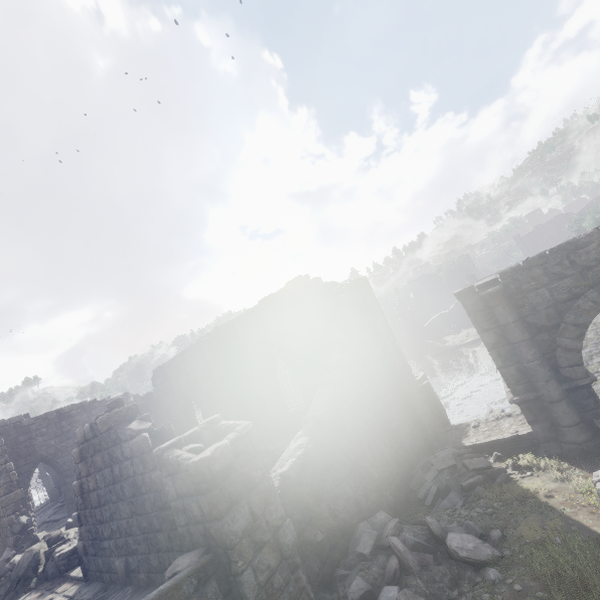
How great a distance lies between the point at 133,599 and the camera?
7.21m

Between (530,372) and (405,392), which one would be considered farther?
(405,392)

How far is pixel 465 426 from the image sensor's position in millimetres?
12934

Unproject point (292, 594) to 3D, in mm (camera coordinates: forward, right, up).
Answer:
(5719, -135, -5153)

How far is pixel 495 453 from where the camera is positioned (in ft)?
34.5

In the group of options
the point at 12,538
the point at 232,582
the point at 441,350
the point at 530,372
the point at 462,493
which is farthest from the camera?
the point at 441,350

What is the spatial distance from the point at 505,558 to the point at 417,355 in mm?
37288

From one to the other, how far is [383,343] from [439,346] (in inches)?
1288

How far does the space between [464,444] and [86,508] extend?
1207 cm

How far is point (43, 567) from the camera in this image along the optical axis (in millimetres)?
11316

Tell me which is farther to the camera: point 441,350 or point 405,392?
point 441,350

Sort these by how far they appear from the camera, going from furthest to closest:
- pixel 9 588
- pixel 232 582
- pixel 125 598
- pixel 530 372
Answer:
pixel 9 588 → pixel 530 372 → pixel 125 598 → pixel 232 582

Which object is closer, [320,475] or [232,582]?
[232,582]

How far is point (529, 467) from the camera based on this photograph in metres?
9.66

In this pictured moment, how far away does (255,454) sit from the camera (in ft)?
20.7

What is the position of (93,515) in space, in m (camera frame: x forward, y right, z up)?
(8.71, -5.57, -5.83)

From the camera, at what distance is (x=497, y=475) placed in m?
9.60

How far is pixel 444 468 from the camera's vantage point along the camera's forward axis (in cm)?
1024

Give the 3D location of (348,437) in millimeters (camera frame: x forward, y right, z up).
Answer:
(9480, 1418, -4028)

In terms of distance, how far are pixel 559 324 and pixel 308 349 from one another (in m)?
9.77

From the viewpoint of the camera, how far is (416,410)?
43.0ft

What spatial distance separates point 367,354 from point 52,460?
20263 millimetres

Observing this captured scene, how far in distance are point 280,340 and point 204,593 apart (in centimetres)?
1211
